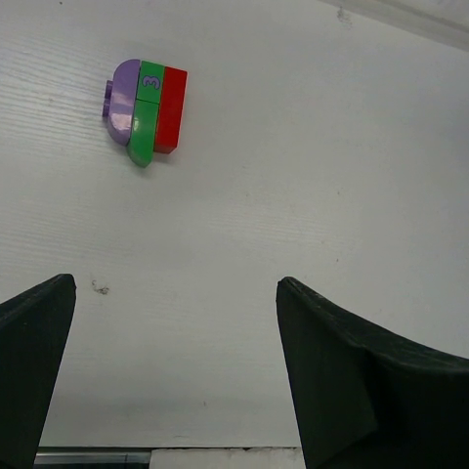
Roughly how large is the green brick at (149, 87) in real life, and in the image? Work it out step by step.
Physical span ≈ 3.0 cm
Edge pixels: (147, 101), (153, 63)
Span in the image = sqrt((153 - 147)^2 + (101 - 63)^2) = 38 px
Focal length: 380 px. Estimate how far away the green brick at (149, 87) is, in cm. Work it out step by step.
Distance from the camera = focal length * physical span / span in the image = 380 * 3.0 / 38 = 30.0 cm
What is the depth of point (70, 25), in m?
0.31
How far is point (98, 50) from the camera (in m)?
0.32
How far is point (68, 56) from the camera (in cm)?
31.3
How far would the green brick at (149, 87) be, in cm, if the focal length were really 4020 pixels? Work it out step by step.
Distance from the camera = focal length * physical span / span in the image = 4020 * 3.0 / 38 = 317.4 cm
